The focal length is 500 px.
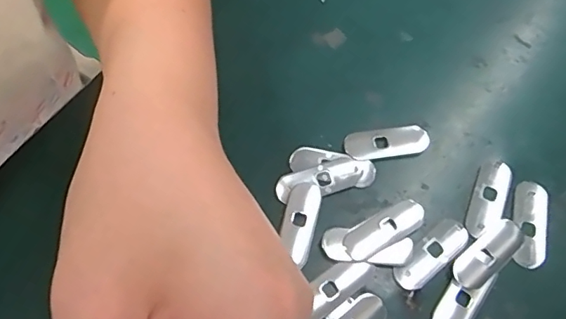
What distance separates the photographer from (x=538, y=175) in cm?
29.4

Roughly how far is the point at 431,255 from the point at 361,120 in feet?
0.296

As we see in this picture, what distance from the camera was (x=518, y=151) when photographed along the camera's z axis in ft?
0.987

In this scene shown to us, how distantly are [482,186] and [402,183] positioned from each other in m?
0.047

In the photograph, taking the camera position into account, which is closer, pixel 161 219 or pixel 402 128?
pixel 161 219

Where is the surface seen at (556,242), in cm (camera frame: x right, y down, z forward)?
(15.5, 4.7, 28.1)

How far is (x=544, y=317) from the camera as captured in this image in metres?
0.267

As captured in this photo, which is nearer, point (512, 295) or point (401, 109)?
point (512, 295)

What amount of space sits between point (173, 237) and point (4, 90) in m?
0.156

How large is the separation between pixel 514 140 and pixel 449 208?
2.44 inches

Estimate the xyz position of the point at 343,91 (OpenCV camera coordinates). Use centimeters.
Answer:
(3.8, -4.3, 31.7)

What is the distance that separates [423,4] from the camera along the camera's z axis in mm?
347

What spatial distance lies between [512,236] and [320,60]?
0.158 m

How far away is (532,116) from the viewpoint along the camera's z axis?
1.027ft

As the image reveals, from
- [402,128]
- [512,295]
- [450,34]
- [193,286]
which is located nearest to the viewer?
[193,286]

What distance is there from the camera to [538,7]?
0.343 metres

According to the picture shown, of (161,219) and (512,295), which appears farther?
(512,295)

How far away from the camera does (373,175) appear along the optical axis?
0.295 m

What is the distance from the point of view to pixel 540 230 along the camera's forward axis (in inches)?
11.14

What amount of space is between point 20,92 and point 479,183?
0.255 meters

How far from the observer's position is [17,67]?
234 millimetres

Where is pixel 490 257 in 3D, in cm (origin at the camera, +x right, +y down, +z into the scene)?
(11.5, 5.4, 27.4)

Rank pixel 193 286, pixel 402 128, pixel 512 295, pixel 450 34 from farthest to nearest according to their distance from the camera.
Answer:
pixel 450 34 > pixel 402 128 > pixel 512 295 > pixel 193 286
